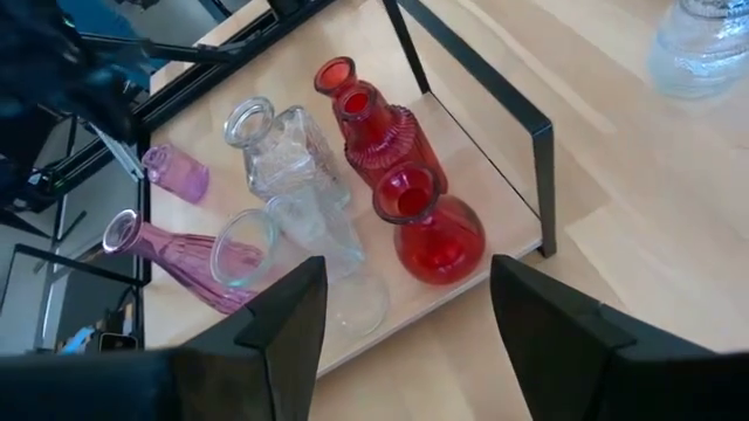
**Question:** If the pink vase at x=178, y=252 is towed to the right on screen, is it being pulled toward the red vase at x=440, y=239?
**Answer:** yes

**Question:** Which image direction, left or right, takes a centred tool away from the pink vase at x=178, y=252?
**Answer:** right

